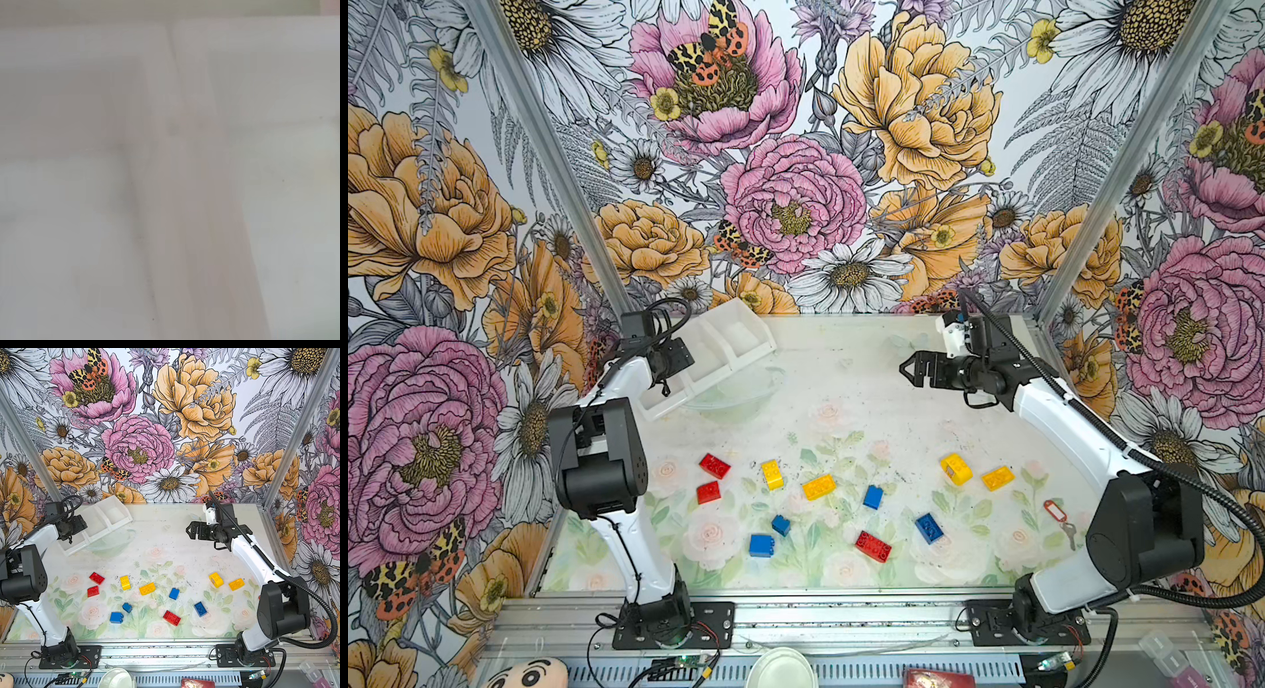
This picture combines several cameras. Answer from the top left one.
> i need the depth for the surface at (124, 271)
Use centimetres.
The surface at (124, 271) sits about 20.9 centimetres away.
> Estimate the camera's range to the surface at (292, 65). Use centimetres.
Roughly 17.8 centimetres.
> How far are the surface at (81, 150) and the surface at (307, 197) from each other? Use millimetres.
Straight line: 117 millimetres.
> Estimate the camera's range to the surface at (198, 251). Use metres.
I'd estimate 0.138 metres.
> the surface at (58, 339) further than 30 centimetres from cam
no
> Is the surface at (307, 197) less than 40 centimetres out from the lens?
yes
